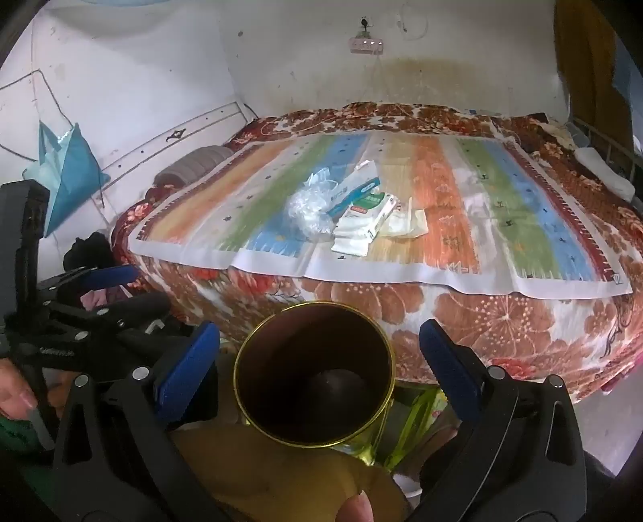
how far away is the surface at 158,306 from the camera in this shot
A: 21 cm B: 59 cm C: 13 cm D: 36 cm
C
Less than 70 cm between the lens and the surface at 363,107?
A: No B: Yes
A
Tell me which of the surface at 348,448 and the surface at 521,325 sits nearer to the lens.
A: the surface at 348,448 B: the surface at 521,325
B
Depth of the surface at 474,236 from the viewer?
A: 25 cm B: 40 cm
B
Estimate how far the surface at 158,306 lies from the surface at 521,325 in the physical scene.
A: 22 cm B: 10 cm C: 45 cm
C
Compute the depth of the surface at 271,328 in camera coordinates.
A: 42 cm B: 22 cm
A
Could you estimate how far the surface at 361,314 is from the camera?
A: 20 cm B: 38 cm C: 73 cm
B
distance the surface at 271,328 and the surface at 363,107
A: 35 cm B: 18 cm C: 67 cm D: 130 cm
D
